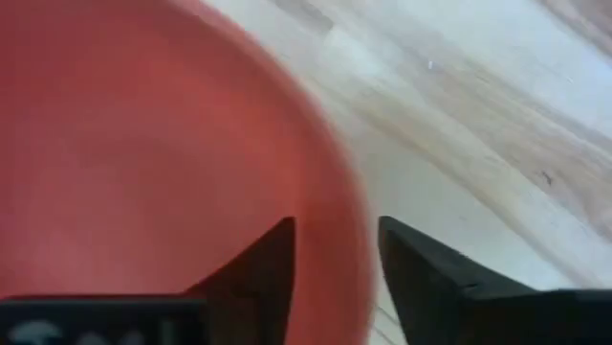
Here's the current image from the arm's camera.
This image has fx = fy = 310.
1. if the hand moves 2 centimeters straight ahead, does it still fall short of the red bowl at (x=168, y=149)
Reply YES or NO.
YES
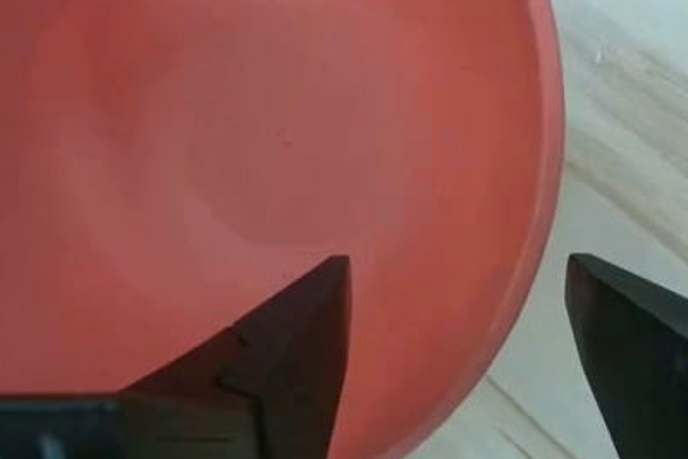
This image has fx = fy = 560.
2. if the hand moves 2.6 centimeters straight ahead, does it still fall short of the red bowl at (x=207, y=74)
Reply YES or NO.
YES
